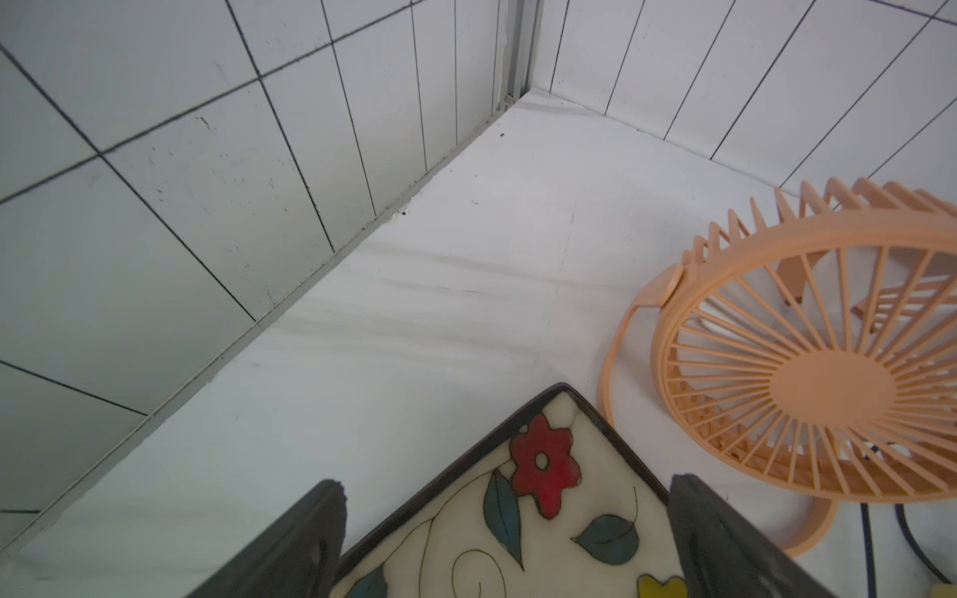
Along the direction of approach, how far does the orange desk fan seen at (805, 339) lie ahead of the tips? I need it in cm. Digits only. 4.4
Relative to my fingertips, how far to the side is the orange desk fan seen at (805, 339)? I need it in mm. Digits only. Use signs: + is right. 121
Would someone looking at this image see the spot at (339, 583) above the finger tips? no
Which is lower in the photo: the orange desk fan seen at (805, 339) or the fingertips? the fingertips
